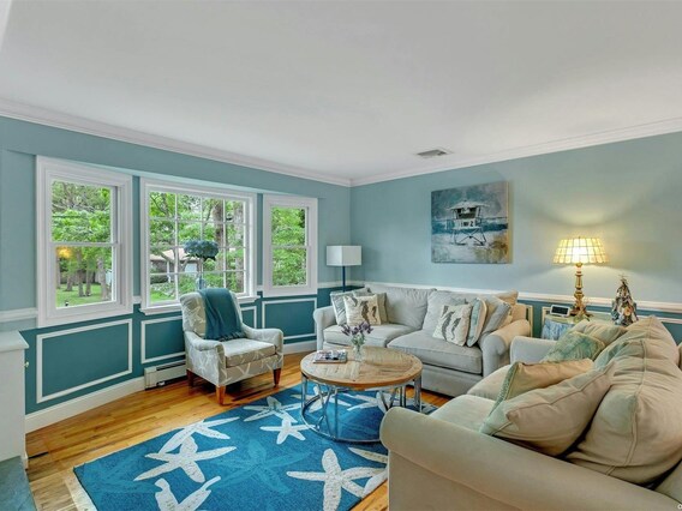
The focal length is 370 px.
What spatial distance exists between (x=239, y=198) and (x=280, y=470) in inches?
127

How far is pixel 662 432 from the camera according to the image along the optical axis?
106 centimetres

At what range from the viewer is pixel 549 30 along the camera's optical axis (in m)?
1.88

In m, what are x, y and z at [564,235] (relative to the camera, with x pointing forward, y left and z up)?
(3.83, -2.28, 0.20)

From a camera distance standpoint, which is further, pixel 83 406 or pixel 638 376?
pixel 83 406

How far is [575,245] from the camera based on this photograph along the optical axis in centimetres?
347

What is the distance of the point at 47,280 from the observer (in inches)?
117

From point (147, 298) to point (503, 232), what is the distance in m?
3.87

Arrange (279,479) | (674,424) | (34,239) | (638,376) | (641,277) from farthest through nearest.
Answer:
1. (641,277)
2. (34,239)
3. (279,479)
4. (638,376)
5. (674,424)

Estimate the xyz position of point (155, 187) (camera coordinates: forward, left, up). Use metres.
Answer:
(3.83, 1.92, 0.70)

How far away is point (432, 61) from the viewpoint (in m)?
2.16

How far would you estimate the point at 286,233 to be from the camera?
5111 mm

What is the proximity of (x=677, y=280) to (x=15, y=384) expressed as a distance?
199 inches

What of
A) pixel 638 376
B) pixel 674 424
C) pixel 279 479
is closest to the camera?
pixel 674 424

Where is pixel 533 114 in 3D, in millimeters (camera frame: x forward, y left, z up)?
(3035, -1559, 1143)

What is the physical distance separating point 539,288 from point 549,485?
326 cm

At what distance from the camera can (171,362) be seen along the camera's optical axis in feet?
12.7

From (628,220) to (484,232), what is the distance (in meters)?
1.32

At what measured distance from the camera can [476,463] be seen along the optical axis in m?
1.26

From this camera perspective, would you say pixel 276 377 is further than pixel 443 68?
Yes

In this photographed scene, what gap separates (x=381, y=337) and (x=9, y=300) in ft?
10.4

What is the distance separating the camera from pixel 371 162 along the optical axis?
181 inches

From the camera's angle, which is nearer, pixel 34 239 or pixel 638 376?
pixel 638 376
